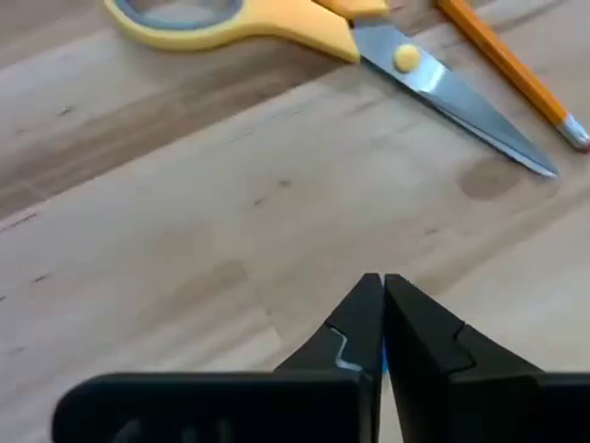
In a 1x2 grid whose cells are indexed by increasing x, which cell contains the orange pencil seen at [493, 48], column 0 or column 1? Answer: column 1
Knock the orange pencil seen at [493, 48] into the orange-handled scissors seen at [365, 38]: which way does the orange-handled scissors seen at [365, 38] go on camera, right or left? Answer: left
